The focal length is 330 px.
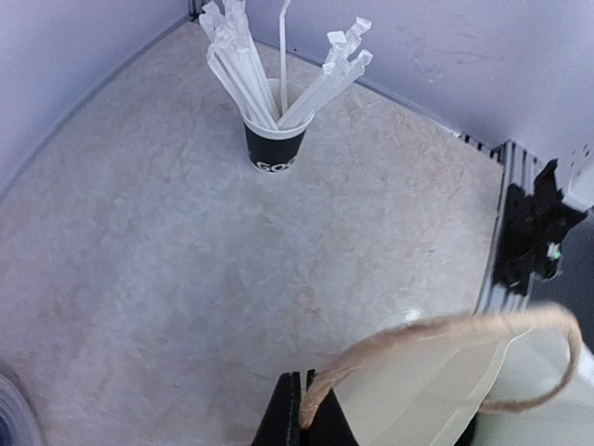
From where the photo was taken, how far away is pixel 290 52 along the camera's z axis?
583mm

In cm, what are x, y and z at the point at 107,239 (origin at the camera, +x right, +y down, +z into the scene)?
(-24.9, 2.0, 37.8)

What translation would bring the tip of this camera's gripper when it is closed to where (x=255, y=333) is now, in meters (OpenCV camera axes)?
(-0.049, 0.074, 0.264)

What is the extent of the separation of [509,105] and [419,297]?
16.06 inches

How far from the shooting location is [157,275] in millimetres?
370

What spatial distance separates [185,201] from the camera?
41.4cm

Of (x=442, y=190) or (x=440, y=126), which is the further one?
(x=440, y=126)

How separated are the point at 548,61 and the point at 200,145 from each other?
0.586 meters

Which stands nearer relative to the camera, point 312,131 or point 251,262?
point 251,262

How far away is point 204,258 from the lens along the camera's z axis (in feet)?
1.269

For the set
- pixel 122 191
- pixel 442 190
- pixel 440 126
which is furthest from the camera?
pixel 440 126

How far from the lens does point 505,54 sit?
0.425 m

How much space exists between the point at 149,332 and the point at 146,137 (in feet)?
0.935

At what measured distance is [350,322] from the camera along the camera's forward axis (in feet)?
1.232

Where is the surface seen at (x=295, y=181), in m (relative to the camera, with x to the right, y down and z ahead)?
(-0.003, -0.057, 0.447)

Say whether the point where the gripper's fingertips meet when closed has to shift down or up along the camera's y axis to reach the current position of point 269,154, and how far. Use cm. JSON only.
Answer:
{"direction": "up", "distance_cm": 13.4}

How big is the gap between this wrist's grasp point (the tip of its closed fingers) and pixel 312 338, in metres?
0.281

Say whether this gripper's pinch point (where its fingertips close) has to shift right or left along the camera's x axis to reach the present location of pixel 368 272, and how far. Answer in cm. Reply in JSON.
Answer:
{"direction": "right", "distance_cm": 8.8}

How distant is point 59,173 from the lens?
407mm

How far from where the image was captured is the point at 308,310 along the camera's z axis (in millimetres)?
376

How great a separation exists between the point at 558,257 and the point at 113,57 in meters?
0.896

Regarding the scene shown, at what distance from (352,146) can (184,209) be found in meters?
0.262

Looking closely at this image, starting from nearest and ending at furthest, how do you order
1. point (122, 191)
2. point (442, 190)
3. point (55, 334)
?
point (55, 334) < point (122, 191) < point (442, 190)

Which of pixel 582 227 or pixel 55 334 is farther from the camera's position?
pixel 582 227

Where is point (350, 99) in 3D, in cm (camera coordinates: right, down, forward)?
(8.9, -21.1, 52.9)

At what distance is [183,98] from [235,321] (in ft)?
1.176

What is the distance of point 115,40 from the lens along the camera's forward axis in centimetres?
48.4
